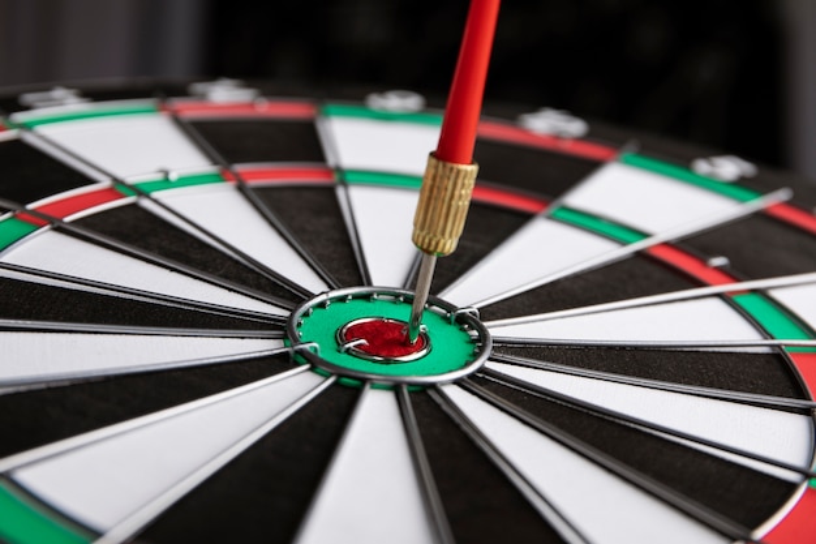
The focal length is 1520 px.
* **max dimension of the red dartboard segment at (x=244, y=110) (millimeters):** 33
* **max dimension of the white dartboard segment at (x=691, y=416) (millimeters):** 50
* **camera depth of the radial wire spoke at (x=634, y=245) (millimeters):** 284
